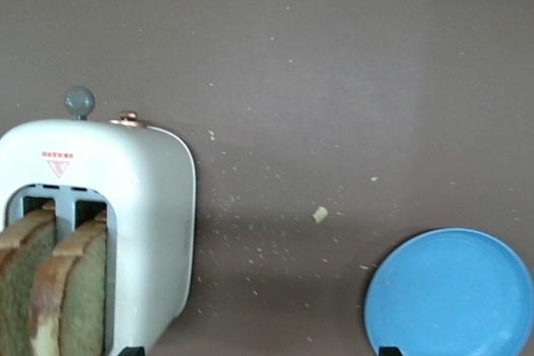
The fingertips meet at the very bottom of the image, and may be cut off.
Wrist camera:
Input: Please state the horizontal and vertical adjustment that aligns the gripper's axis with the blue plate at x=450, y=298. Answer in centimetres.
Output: Right by 20.7 centimetres; down by 7.7 centimetres.
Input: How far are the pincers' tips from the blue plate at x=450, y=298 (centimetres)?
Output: Approximately 37.6 centimetres.
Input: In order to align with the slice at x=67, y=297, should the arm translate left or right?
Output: Left.
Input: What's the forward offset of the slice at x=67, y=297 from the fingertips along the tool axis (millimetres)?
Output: Approximately 88 millimetres.
